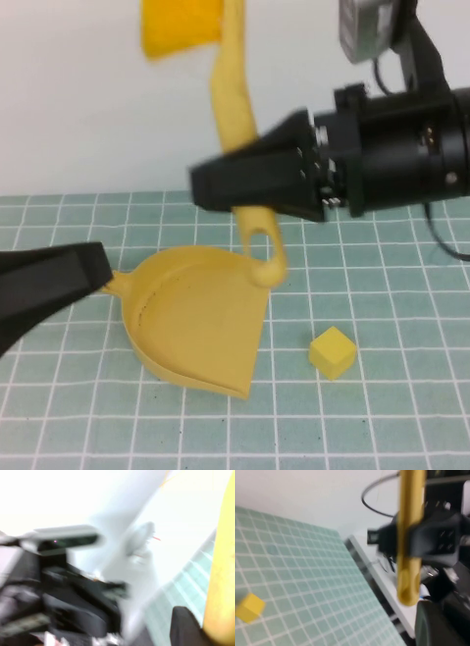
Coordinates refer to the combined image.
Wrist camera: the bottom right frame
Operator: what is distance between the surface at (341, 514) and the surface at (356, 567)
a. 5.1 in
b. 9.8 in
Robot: b
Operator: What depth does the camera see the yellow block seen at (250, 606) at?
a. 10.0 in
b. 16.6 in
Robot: b
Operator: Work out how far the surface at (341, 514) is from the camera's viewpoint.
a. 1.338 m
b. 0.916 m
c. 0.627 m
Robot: b
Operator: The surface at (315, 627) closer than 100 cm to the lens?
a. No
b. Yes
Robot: b
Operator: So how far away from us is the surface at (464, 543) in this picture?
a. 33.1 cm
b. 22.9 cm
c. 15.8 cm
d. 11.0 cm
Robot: b
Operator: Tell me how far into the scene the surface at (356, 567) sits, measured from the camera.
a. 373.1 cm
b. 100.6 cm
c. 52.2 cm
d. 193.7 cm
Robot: b
